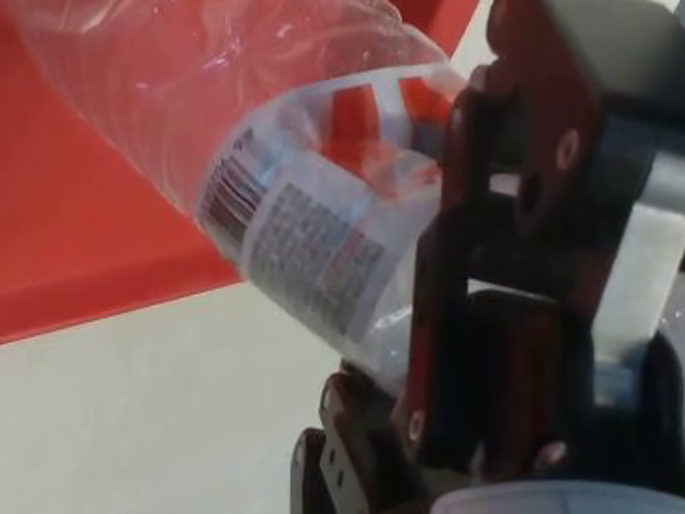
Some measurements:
In the actual world, the spot at x=161, y=511 is how far from the spot at x=92, y=341? No need to be exact. 0.14m
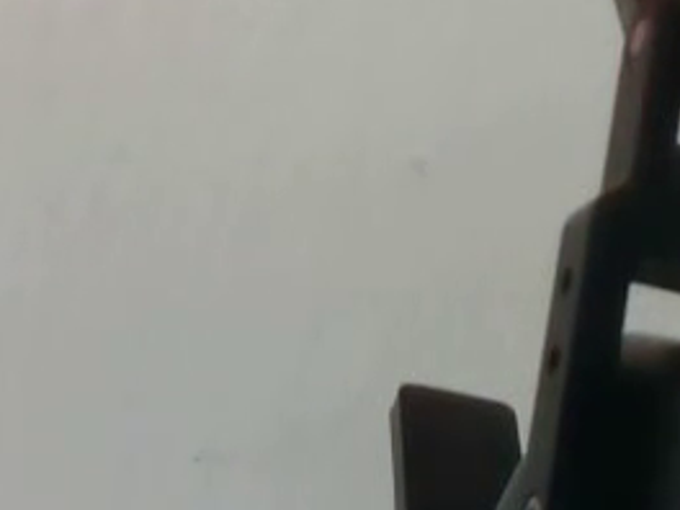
In the actual world, the spot at x=235, y=117 is how far from the spot at x=490, y=29? No need to be exact. 0.10m
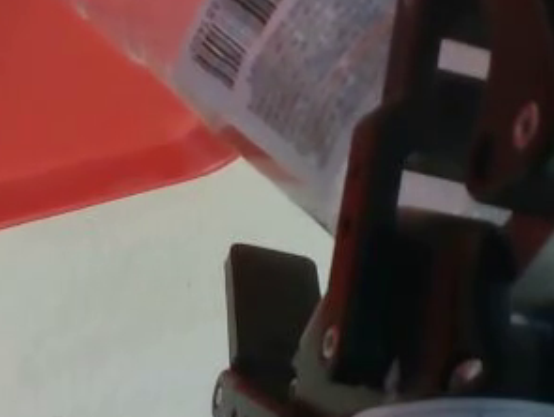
In the actual world, the spot at x=12, y=139 is how far from the spot at x=10, y=316? No need to be exact. 0.10m
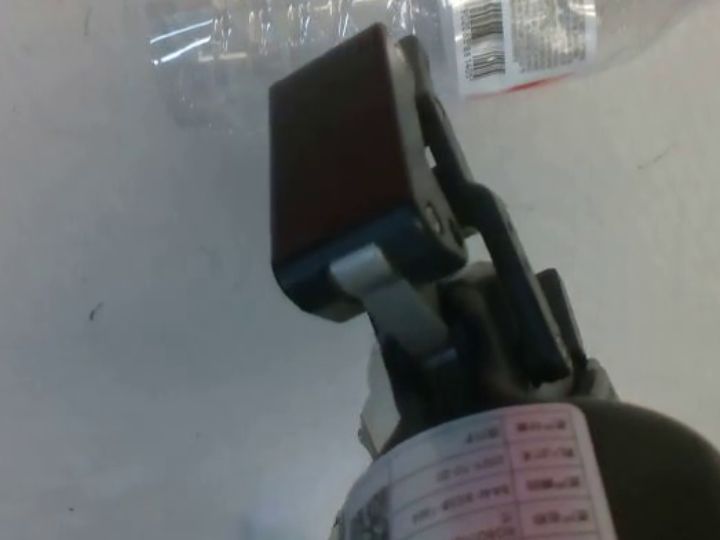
In the actual world, the spot at x=205, y=14 is how far from the spot at x=424, y=44? No need to be exact. 0.10m
